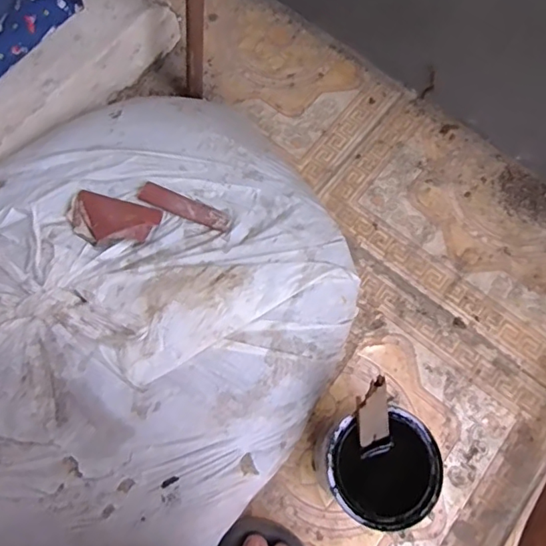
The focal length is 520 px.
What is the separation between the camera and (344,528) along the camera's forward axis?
0.589m

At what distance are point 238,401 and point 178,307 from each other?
0.362ft

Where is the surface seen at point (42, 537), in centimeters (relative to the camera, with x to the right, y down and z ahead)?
(-21.0, 23.8, 49.2)

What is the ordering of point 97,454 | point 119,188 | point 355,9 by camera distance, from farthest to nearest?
point 355,9
point 119,188
point 97,454

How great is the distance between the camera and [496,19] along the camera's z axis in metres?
0.543

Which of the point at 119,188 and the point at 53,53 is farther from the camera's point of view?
the point at 53,53

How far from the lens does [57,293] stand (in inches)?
20.75

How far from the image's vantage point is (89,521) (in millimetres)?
496

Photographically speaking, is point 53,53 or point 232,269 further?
point 53,53

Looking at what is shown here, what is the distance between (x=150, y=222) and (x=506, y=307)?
0.441 meters

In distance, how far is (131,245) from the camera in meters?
0.549

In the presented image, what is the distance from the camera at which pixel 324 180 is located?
697 mm

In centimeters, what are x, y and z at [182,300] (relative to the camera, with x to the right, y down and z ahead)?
(-9.1, 2.6, 52.1)

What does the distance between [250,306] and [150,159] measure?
0.201 m

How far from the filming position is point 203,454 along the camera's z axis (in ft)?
1.694

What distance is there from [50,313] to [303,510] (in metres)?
0.341

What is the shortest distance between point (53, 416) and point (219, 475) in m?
0.169

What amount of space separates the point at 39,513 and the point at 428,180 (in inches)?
22.96

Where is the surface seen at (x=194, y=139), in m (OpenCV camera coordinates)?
(-0.090, -0.153, 0.584)

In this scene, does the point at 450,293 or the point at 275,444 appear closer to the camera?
the point at 275,444

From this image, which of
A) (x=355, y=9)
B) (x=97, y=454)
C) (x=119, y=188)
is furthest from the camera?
(x=355, y=9)

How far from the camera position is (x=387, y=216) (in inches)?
27.08

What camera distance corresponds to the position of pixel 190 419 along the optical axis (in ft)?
1.703
